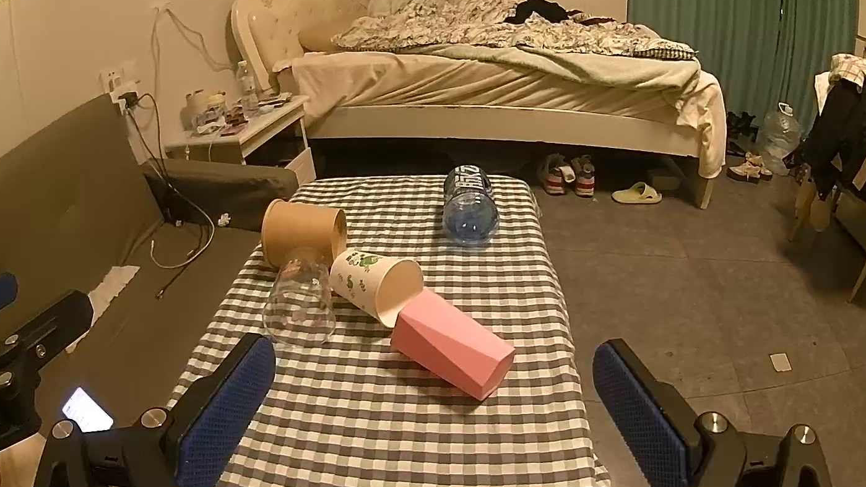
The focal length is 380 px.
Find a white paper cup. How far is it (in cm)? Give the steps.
Position in the image: (376, 283)
Edge pixels: (357, 306), (390, 257)
Size in the image = √((390 − 357)² + (306 − 257)²) = 59 px
Physical size ≈ 5.9 cm
Distance from the camera = focal length × physical size / size in the image = 380 × 5.9 / 59 = 38.0 cm
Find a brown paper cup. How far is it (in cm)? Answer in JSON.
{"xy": [290, 227], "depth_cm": 42.0}
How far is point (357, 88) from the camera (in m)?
1.495
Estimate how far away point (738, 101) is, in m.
2.384
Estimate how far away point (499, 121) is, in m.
1.447
